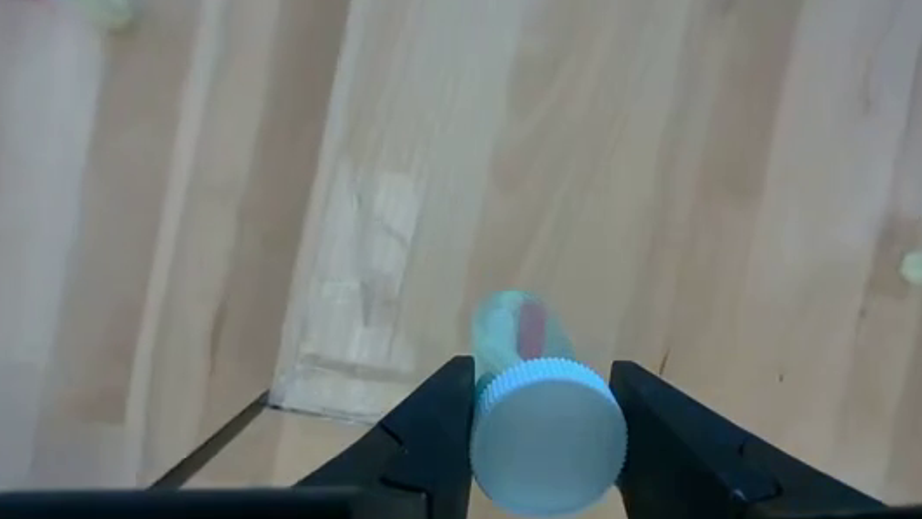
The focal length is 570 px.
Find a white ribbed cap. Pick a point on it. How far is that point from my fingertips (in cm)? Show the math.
Where the fingertips would meet: at (549, 387), depth ≈ 11.0 cm
White ribbed cap: at (548, 443), depth ≈ 9.3 cm
Forward = object depth - fingertip depth = 9.3 - 11.0 = -1.7 cm
Right of the fingertips ≈ -0.2 cm
Down from the fingertips ≈ 0.6 cm
Straight-line distance = √(forward² + right² + down²) = √((-1.7)² + (-0.2)² + 0.6²) = 1.8 cm
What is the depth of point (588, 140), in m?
0.326
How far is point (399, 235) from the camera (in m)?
0.316
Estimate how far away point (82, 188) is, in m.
0.335
